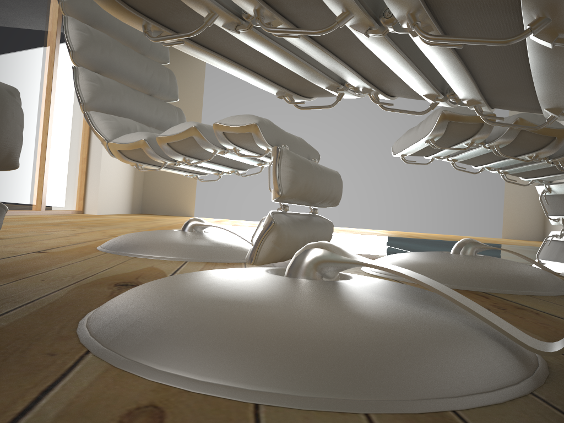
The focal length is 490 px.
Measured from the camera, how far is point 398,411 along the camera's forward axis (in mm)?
363

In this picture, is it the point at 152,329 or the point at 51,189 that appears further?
the point at 51,189

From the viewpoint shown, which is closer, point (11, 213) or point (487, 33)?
point (487, 33)

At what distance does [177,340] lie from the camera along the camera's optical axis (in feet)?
1.40

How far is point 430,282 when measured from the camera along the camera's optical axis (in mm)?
556

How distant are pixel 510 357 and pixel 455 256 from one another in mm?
831

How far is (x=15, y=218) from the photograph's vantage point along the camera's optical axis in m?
2.91

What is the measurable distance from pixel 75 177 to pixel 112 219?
0.95 metres

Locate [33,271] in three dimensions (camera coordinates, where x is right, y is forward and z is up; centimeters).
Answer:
(-47, 92, -14)

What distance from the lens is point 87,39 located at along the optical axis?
142 cm

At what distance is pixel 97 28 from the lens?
1.58 meters

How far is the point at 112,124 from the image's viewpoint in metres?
1.36

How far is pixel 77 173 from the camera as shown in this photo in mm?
4550

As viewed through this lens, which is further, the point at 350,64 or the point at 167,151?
the point at 167,151

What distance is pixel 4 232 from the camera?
1.81 meters

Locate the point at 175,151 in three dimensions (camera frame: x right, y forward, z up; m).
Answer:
(-0.29, 1.31, 0.12)

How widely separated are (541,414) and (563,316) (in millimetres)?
532

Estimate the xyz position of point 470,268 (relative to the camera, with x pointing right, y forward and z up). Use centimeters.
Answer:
(45, 116, -17)

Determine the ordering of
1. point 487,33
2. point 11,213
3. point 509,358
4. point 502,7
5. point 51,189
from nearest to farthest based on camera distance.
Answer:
point 502,7, point 487,33, point 509,358, point 11,213, point 51,189

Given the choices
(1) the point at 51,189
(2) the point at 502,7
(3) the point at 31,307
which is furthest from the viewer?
(1) the point at 51,189

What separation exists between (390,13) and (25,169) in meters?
3.57

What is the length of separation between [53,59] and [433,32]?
395 centimetres

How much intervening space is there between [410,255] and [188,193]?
19.1 ft
